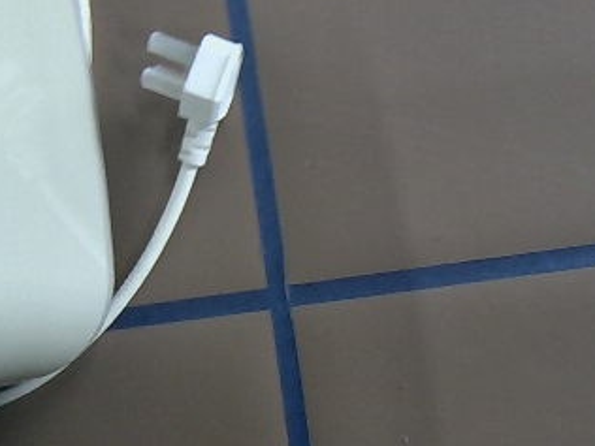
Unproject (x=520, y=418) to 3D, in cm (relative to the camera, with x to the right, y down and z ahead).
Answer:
(9.6, 8.5, 36.8)

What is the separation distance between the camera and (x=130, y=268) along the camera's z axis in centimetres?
40.7

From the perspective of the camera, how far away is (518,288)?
0.372 m

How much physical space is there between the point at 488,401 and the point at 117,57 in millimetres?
228

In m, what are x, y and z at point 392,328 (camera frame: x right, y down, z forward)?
(0.042, 0.046, 0.382)

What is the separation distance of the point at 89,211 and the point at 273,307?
0.087m

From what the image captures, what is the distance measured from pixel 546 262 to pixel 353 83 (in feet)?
0.383

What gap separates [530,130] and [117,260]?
193 millimetres

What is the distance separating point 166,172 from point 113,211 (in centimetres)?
3.0

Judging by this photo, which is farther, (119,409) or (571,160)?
(119,409)

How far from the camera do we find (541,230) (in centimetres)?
37.2

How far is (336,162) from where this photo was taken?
39.3 centimetres

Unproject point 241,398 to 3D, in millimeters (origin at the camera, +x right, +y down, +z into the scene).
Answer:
(-25, 78, 393)

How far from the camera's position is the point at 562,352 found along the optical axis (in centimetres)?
36.6

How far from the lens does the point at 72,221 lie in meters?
0.360

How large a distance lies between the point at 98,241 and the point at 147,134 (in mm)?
59

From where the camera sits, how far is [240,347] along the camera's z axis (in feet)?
1.297

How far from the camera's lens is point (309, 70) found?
1.310 ft

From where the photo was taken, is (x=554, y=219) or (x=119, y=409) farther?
(x=119, y=409)

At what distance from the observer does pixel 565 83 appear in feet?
1.232
